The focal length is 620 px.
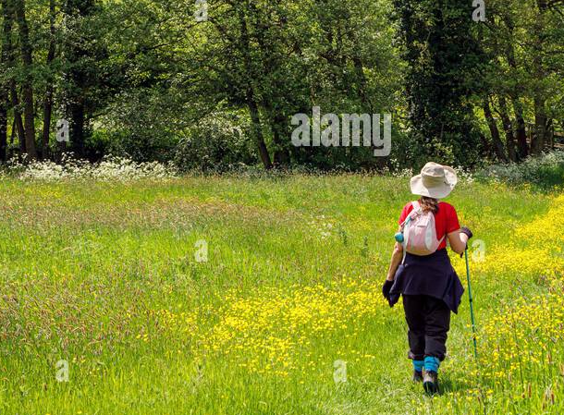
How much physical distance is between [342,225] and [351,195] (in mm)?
3973

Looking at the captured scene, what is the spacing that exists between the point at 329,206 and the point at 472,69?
13692 mm

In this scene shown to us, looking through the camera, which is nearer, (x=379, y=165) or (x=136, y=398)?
(x=136, y=398)

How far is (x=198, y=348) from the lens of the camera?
7621 mm

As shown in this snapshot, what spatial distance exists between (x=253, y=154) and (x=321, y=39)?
7.11 metres

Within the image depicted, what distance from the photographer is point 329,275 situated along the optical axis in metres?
11.1

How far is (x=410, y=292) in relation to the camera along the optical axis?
6867mm

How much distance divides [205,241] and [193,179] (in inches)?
376

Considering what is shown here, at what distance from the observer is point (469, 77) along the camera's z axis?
27.4m

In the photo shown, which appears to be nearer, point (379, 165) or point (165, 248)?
point (165, 248)

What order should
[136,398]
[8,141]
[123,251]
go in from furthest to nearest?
[8,141]
[123,251]
[136,398]

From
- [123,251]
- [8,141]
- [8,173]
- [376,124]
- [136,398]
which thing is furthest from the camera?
[8,141]

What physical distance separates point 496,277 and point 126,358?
682 cm

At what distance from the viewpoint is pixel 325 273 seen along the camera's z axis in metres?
11.2

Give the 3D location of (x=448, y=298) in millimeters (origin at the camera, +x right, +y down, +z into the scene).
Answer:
(1849, 993, 6767)

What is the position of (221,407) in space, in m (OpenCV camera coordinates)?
(-0.53, 1.82, 5.90)

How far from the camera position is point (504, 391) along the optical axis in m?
5.84

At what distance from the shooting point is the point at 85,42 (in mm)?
28563

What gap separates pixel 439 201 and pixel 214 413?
3388mm

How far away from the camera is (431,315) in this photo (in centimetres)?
686

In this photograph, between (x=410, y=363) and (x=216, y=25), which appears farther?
(x=216, y=25)

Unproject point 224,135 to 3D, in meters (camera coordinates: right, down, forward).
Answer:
(-2.64, -3.44, 29.62)

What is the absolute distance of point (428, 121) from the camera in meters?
27.9
